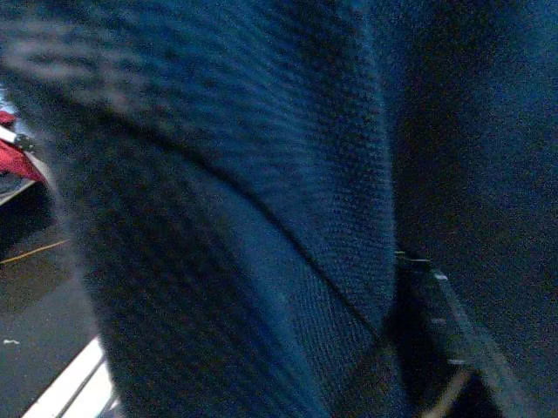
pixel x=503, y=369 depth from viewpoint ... 6 centimeters
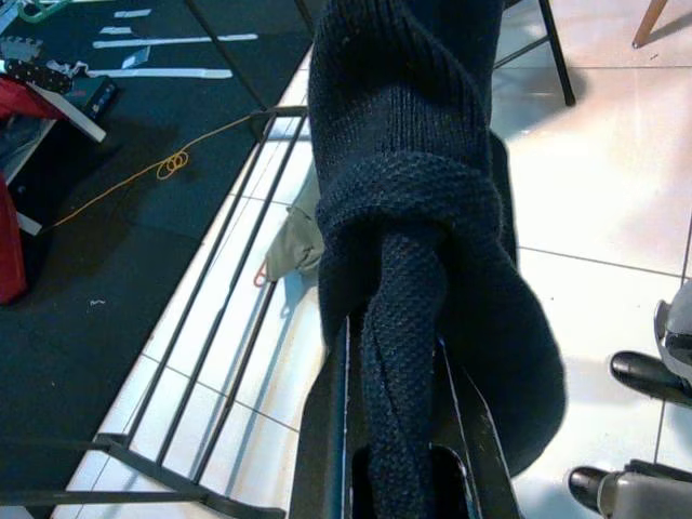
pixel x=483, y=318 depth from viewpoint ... 9 centimeters
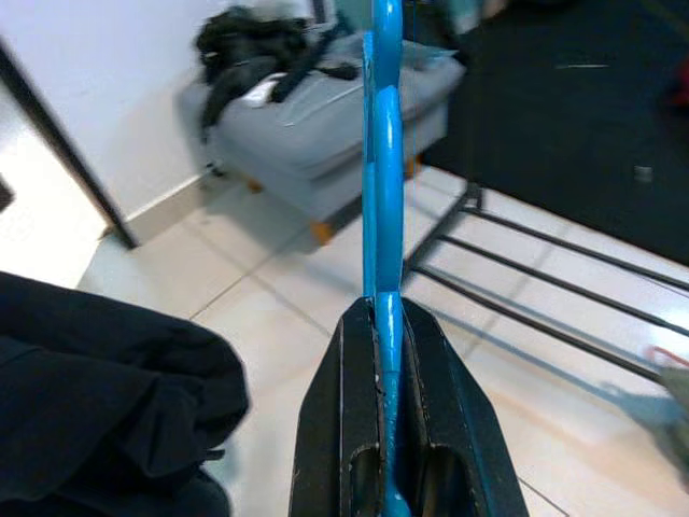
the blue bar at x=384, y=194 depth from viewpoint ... 9 centimeters
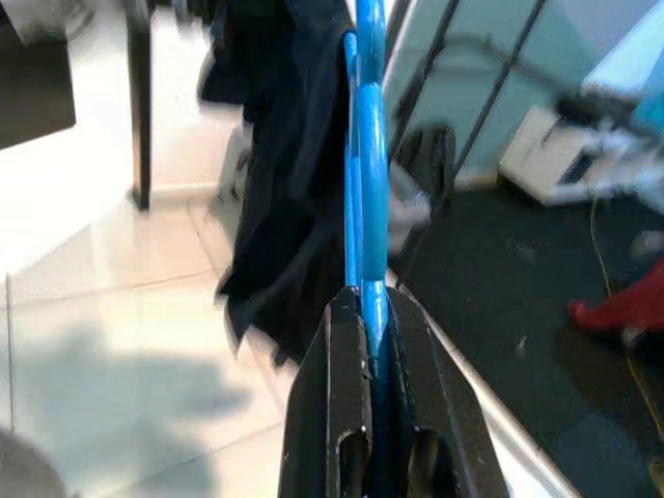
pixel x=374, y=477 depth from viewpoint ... 7 centimeters
